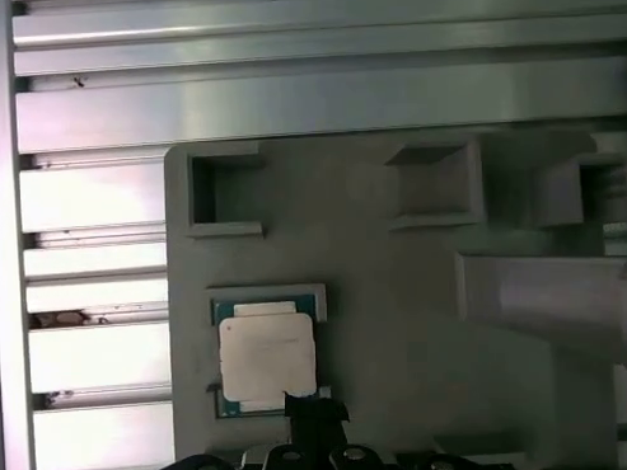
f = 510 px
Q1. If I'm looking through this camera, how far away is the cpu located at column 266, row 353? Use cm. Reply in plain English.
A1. Approximately 22.9 centimeters.

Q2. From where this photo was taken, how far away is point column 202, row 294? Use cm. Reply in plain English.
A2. Point column 202, row 294 sits about 24.0 centimeters away.

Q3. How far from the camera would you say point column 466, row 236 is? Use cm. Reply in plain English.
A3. 25.4 centimeters, roughly.

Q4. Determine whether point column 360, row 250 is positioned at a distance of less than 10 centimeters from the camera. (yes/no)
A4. no

